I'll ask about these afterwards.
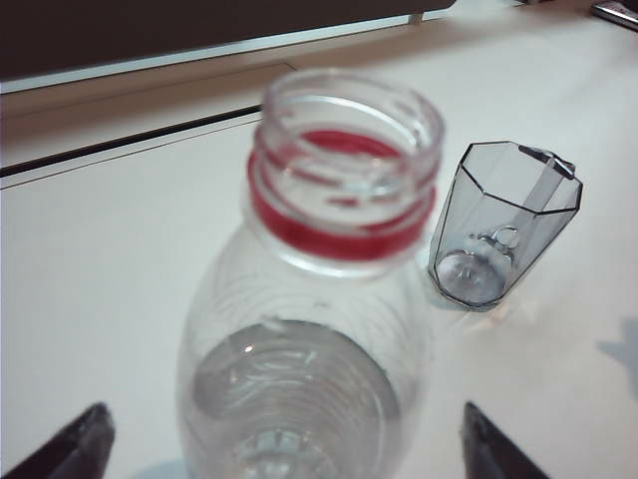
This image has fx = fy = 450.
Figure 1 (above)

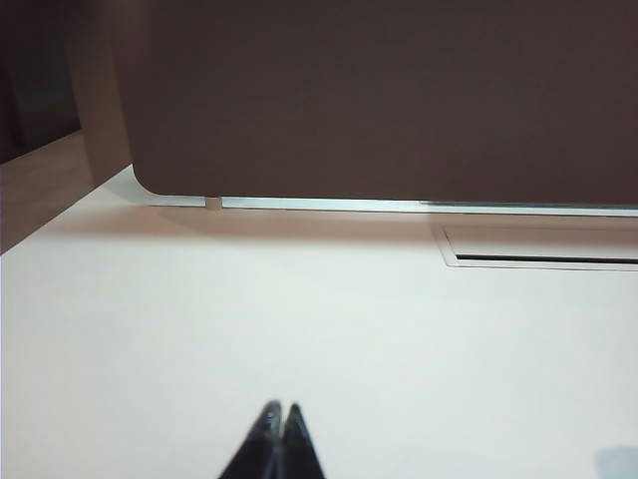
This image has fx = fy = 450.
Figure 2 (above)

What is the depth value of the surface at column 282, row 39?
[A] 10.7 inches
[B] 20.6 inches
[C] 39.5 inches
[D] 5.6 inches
B
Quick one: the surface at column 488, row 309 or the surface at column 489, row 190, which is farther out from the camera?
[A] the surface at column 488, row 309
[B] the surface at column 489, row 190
B
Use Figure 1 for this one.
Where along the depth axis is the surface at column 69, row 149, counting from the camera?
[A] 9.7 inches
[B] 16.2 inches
B
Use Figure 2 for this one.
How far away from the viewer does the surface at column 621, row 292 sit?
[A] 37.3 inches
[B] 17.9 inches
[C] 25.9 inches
B
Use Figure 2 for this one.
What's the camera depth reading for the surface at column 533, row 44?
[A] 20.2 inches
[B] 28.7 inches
A
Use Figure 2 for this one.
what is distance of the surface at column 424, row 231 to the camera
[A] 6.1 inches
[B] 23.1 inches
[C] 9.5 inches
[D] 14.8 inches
B
